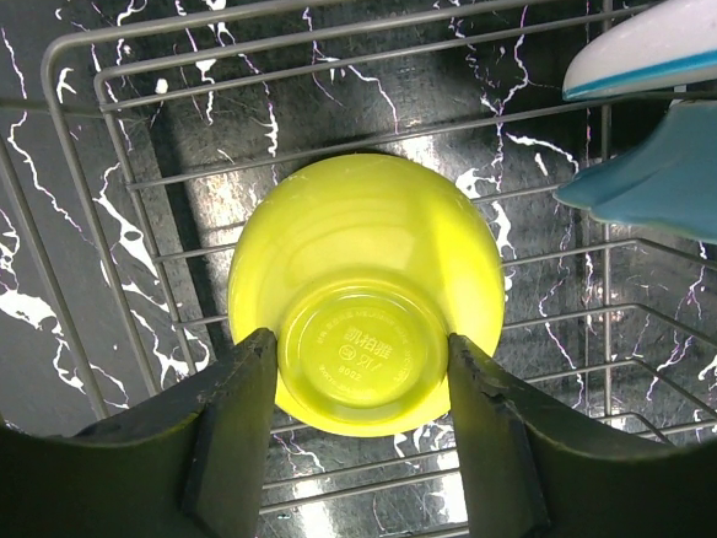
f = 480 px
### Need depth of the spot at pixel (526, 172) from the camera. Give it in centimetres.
21.7 centimetres

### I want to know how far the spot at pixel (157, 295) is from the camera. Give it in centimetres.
22.7 centimetres

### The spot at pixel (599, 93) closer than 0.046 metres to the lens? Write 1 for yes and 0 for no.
0

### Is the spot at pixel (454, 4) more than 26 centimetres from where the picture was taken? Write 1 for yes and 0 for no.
0

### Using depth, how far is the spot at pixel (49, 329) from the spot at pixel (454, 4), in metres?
0.234 metres

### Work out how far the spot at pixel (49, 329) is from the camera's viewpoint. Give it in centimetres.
23.0 centimetres

